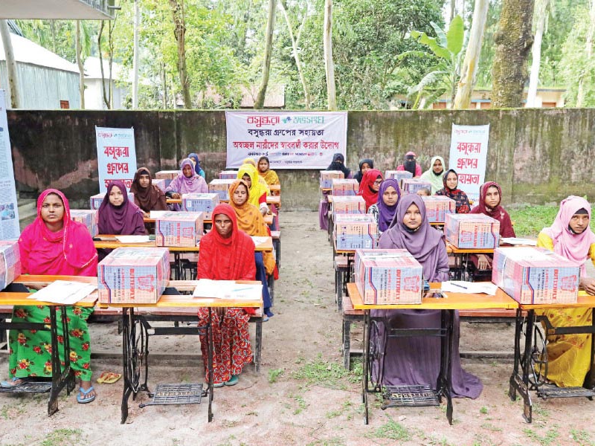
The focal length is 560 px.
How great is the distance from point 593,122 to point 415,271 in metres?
10.3

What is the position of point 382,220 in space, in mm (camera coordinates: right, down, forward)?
(1000, -31, 6557)

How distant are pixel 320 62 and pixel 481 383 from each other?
1718cm

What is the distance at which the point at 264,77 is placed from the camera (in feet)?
47.3

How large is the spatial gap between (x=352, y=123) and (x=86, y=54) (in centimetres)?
2197

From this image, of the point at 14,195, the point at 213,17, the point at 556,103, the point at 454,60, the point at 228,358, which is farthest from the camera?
the point at 556,103

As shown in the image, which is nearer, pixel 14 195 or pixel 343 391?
pixel 343 391

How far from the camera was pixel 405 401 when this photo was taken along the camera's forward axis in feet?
12.8

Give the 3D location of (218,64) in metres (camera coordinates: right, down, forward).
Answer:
(-2.82, -5.65, 19.80)

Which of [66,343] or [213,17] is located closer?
[66,343]

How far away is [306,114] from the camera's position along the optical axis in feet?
38.2

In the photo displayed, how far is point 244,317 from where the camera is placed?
4.36 meters

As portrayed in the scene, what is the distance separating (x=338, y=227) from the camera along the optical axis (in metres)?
5.66

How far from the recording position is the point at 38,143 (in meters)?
11.7

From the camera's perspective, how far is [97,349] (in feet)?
16.2

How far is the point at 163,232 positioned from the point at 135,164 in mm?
6393

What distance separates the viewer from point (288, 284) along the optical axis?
699 centimetres

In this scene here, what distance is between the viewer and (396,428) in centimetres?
371

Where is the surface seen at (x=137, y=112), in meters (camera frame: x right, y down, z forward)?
(-3.38, -2.33, 11.72)

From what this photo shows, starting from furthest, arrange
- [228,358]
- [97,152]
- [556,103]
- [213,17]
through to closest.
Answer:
1. [556,103]
2. [213,17]
3. [97,152]
4. [228,358]

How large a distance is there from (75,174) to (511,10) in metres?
9.88

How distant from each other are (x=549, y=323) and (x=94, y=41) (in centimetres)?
3761

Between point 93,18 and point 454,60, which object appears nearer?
point 93,18
